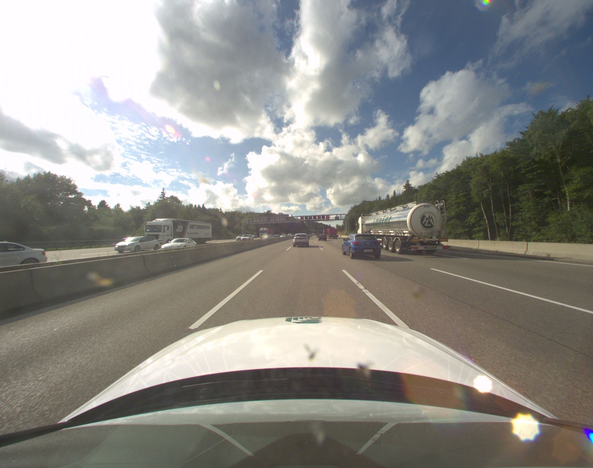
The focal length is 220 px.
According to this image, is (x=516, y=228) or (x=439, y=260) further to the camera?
(x=516, y=228)

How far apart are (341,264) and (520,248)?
39.6 feet

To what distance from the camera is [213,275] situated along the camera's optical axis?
846cm

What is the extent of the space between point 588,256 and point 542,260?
5.70 ft

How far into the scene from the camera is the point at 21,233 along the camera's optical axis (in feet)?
89.3

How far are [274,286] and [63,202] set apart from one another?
5959 centimetres

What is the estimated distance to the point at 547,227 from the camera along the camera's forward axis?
31714 millimetres

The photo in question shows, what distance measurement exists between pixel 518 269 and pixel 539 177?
3735 centimetres

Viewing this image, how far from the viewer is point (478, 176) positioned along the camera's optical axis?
37625 millimetres

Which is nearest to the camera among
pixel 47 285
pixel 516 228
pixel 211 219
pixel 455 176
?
pixel 47 285

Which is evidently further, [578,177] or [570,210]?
[570,210]

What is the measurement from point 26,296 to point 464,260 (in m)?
16.2

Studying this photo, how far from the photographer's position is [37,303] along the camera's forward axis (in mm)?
5013

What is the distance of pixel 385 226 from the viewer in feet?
63.0

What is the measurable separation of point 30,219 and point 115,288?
38.3 meters

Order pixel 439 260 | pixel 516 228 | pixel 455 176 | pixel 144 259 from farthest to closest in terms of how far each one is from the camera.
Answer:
pixel 455 176
pixel 516 228
pixel 439 260
pixel 144 259

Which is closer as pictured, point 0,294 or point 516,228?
point 0,294

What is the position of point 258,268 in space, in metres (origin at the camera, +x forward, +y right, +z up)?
(10.10, -1.92, -1.62)

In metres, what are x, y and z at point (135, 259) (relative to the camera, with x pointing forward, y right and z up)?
(8.25, -6.15, -1.00)

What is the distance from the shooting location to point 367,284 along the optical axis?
6.59m

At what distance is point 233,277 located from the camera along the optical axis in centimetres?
809

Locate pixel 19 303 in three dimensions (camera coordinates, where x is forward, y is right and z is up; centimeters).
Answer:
(475, -603, -149)

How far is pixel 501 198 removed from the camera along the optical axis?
44.2m
